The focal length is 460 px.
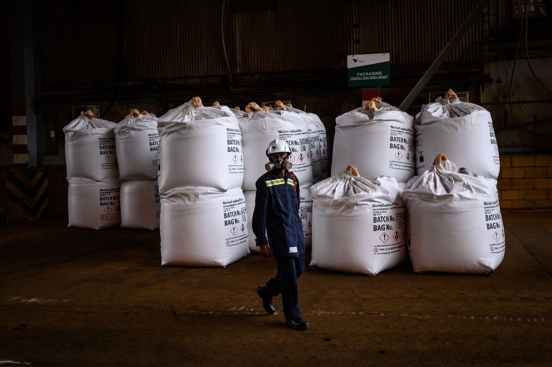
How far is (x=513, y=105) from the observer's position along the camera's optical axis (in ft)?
31.6

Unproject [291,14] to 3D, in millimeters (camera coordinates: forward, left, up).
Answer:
(10375, -354, 3787)

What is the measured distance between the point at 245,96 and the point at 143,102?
2.60 m

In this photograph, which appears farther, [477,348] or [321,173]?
[321,173]

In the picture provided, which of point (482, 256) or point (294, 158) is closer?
point (482, 256)

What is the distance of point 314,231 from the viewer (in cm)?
437

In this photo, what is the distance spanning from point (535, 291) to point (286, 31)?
27.1ft

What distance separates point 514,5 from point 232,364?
9610mm

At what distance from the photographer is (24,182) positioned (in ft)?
27.4

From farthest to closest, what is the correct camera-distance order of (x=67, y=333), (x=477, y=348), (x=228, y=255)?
(x=228, y=255) > (x=67, y=333) > (x=477, y=348)

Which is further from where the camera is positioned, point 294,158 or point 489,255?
point 294,158

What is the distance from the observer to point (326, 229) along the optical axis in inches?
165

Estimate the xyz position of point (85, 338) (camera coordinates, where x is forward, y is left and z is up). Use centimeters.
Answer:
(296, 121, -99)

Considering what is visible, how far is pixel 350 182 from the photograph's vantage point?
4.26 m

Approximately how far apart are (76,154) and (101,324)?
14.6 feet

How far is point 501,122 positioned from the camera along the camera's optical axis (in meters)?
9.69

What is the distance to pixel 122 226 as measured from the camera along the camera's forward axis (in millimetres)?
6949

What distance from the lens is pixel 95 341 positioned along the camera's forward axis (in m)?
2.90

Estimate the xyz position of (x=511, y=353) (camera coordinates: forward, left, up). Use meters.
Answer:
(2.49, -1.26, -0.91)

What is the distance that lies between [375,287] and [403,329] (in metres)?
0.93

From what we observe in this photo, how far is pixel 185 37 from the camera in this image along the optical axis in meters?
10.9

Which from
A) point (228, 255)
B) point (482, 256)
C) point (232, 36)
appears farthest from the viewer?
point (232, 36)

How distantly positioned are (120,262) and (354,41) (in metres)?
4.90
